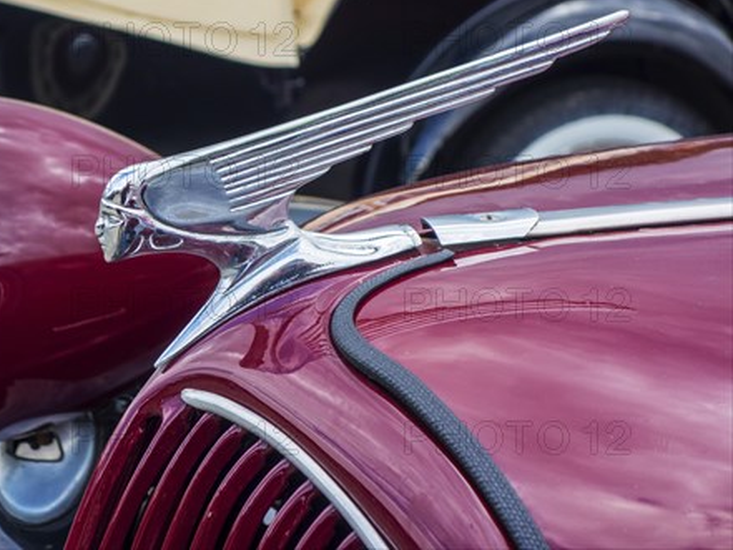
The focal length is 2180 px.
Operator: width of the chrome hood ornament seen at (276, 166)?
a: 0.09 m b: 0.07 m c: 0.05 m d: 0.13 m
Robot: a
